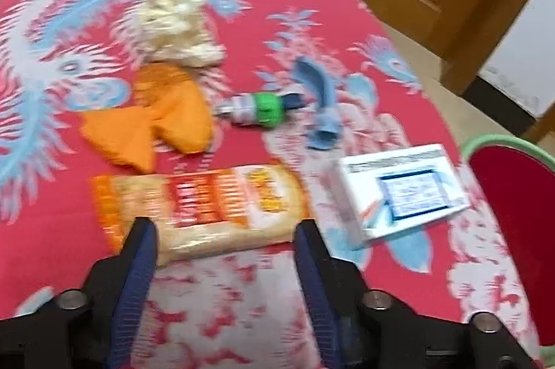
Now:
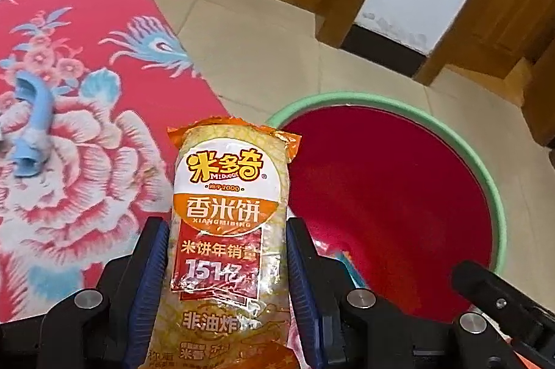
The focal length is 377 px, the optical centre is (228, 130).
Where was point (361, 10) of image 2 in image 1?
[486, 63]
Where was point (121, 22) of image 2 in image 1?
[360, 36]
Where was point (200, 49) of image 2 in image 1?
hidden
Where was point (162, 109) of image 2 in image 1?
[409, 118]
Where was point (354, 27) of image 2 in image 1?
[477, 79]
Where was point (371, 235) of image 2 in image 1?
hidden
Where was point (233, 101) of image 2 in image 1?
hidden
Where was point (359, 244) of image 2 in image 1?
hidden
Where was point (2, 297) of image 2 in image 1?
hidden
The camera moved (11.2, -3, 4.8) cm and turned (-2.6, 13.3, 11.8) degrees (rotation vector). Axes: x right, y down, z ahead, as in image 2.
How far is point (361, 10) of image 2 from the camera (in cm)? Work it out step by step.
Same point in image 1: (486, 63)
Lens distortion: too large to triangulate
Estimated depth ≈ 128.0 cm
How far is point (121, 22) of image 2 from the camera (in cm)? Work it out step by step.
Same point in image 1: (360, 36)
Lens distortion: too large to triangulate
Estimated depth ≈ 29.3 cm
